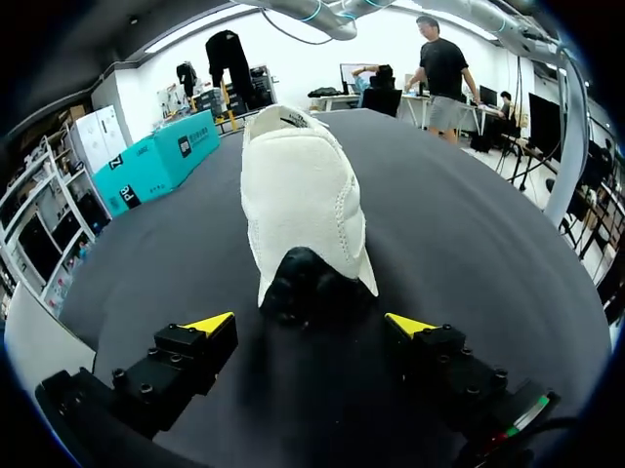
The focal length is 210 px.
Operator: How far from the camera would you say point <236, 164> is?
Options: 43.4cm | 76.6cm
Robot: 43.4cm
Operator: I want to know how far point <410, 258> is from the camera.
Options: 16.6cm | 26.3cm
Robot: 16.6cm
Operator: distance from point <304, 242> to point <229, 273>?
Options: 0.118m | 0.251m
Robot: 0.118m
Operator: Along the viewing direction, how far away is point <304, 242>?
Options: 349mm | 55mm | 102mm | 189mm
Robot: 102mm
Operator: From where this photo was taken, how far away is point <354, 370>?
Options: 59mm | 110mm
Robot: 110mm
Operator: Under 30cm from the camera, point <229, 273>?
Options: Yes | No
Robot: Yes
